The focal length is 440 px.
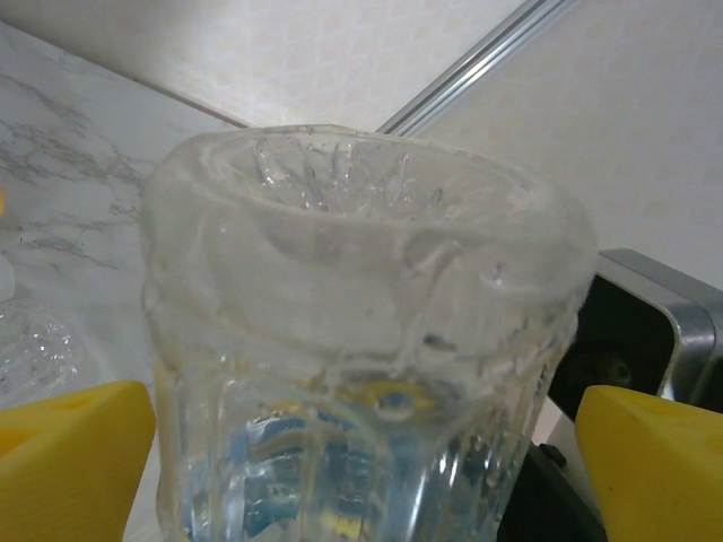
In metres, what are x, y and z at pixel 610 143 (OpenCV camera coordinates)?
(0.347, -0.173, 0.607)

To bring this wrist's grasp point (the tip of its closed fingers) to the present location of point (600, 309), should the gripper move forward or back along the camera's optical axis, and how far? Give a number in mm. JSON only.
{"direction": "forward", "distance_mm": 20}

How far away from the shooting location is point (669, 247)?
55.8cm

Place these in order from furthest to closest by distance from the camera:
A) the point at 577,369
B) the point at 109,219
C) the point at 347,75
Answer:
1. the point at 347,75
2. the point at 109,219
3. the point at 577,369

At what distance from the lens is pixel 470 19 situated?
64.6cm

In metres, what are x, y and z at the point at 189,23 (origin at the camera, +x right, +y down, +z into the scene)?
(-0.190, -0.273, 0.487)

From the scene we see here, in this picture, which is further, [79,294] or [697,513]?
[79,294]

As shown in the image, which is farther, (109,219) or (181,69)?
(181,69)

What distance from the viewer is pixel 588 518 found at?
109 mm

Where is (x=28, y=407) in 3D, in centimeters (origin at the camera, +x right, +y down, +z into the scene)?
(-6.0, 2.5, 8.0)

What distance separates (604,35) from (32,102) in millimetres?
703

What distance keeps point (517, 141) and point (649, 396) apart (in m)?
0.666

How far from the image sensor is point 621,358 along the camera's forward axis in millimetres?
109

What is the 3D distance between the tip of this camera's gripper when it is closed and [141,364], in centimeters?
29.6

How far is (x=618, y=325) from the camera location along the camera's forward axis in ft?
0.360

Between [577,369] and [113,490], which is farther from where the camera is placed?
[577,369]

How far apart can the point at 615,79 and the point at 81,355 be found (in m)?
0.708

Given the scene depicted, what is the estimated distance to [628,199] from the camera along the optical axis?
58.9 cm

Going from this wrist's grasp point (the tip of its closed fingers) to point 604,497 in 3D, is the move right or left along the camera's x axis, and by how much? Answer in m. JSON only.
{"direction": "right", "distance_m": 0.047}

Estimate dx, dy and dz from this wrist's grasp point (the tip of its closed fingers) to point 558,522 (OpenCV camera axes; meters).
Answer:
(0.050, 0.036, 0.018)

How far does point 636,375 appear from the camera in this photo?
0.342ft

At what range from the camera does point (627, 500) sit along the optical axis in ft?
0.258

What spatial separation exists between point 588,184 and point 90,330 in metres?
0.621

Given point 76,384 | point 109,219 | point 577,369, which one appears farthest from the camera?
point 109,219

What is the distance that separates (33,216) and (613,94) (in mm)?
693

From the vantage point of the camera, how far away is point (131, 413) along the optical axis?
88 mm

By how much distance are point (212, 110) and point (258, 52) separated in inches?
4.05
